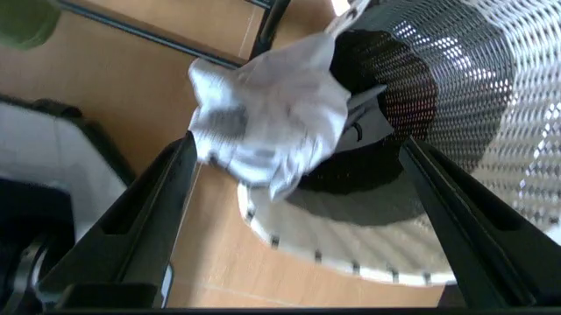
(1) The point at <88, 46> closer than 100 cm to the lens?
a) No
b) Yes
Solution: b
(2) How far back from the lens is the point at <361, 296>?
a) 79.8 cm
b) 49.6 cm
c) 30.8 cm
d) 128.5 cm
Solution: a
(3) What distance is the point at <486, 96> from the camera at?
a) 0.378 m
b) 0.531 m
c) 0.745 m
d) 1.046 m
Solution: b
